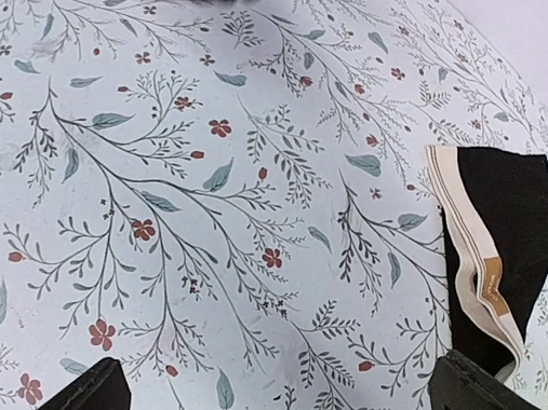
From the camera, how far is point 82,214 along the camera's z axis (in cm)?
22.3

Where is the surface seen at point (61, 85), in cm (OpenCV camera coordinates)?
(-16.9, -9.3, 24.8)

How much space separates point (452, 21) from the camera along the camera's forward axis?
1.413 ft

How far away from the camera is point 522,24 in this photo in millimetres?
389

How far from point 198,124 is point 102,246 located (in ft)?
0.373

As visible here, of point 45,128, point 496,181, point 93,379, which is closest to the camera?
point 93,379

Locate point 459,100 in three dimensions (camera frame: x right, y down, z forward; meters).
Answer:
(0.208, -0.115, 0.365)

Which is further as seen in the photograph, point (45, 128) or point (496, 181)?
point (496, 181)

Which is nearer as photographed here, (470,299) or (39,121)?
(39,121)

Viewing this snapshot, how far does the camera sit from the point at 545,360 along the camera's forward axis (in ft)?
0.920

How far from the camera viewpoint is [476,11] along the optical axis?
43.0 centimetres

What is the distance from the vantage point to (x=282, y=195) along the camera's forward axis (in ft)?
0.873

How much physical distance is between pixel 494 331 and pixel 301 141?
0.219 metres

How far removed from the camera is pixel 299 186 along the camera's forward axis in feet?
0.894

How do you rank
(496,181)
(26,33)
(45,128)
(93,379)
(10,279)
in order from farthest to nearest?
(496,181), (26,33), (45,128), (10,279), (93,379)

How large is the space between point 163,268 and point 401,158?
0.217 meters

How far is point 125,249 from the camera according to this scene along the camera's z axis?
0.733 feet

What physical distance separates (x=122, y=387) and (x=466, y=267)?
0.872 feet

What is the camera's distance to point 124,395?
0.096 meters

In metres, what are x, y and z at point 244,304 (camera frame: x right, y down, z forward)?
(-0.019, 0.065, 0.232)

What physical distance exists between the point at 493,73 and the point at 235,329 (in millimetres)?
448

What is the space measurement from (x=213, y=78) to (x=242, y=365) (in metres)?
0.218

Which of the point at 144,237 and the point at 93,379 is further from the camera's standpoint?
the point at 144,237
